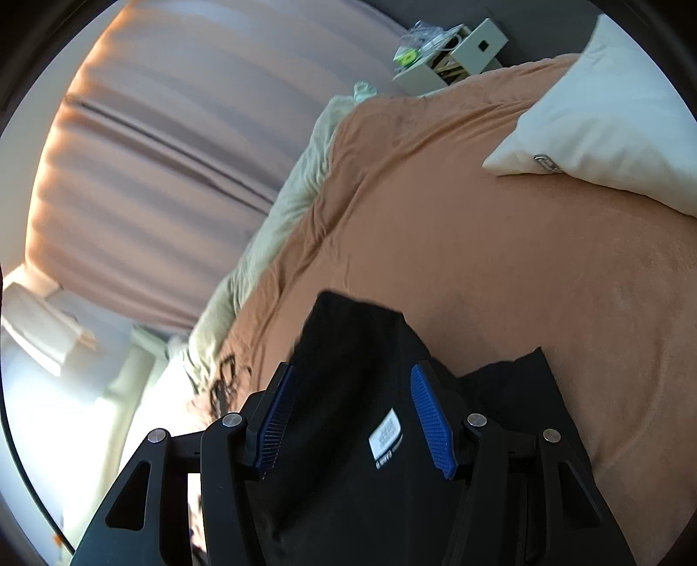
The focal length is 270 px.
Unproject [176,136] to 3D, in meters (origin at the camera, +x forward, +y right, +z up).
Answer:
(1.003, -0.937, 0.867)

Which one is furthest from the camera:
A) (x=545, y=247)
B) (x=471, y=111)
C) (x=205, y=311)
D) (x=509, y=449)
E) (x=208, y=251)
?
(x=208, y=251)

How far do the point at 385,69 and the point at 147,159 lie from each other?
1409mm

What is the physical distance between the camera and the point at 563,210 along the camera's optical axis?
16.0 centimetres

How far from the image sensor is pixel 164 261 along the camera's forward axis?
1.324 m

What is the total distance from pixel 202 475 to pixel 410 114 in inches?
25.33

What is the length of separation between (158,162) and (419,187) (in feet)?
4.746

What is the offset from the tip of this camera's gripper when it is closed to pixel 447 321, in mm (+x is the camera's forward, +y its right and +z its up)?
(99, 84, 16)

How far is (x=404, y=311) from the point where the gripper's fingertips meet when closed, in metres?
0.169

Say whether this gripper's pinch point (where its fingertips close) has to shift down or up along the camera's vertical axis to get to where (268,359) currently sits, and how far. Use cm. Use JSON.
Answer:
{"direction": "down", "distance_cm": 11.1}

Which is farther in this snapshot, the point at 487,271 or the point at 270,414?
the point at 487,271

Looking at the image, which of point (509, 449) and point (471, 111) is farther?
point (471, 111)

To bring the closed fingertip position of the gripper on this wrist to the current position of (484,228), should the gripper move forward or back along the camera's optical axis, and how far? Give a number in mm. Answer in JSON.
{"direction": "forward", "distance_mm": 103}

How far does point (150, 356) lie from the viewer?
142.6cm

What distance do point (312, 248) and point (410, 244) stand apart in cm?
34.8

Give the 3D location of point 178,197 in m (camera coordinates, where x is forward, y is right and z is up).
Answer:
(1.180, -0.958, 0.556)

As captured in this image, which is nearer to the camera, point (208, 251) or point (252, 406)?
point (252, 406)

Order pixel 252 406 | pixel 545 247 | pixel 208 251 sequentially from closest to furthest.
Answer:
1. pixel 252 406
2. pixel 545 247
3. pixel 208 251

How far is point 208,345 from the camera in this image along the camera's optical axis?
1.033 meters

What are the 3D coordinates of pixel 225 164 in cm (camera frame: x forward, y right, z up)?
(117.5, -66.6, 70.8)

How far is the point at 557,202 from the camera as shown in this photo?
16.6 cm

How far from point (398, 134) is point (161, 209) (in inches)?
53.80

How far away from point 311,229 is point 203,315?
77.6 cm

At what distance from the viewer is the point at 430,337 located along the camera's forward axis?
0.783 ft

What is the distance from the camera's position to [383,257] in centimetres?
37.5

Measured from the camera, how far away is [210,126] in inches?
41.28

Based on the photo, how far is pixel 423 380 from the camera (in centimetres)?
9.8
